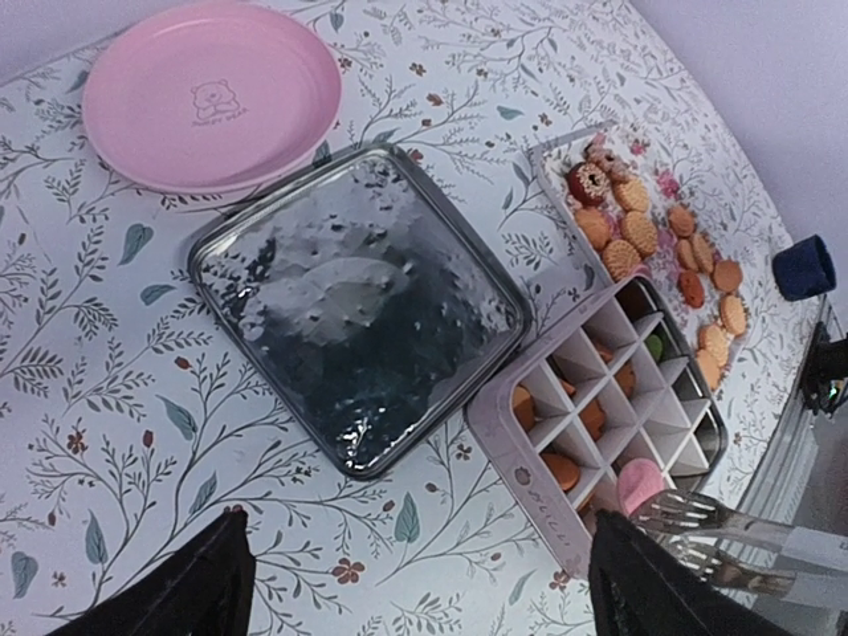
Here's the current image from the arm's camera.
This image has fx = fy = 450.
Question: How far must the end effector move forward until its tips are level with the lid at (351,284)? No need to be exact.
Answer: 21 centimeters

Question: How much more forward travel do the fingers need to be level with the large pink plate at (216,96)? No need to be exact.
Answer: 28 centimeters

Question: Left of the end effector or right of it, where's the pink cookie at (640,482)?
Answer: right

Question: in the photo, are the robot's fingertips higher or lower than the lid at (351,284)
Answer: lower

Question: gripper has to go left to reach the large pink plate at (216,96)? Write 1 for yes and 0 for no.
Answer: 1

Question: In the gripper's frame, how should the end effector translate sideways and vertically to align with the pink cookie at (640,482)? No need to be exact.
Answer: right 15 centimeters, down 14 centimeters

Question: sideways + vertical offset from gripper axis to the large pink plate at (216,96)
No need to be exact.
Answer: left 16 centimeters, up 11 centimeters

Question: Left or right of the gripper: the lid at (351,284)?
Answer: left

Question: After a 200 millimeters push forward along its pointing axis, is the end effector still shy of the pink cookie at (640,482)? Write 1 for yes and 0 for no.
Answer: 0

